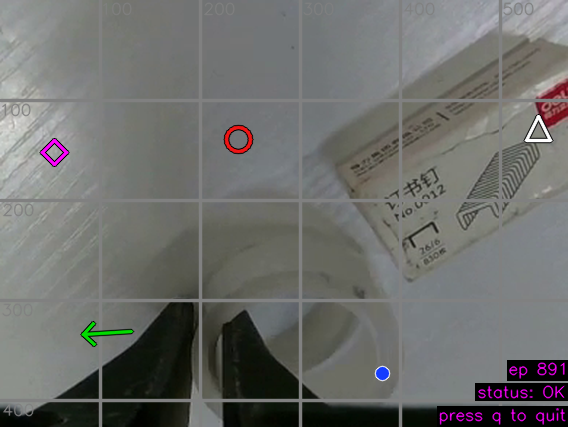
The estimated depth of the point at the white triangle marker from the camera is 0.131 m.
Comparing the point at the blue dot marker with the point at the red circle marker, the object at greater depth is the point at the blue dot marker.
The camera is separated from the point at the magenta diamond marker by 0.125 m.
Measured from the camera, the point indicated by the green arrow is 0.144 m away.
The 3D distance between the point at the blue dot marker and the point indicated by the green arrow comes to 0.081 m.
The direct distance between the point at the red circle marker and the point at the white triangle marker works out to 0.066 m.
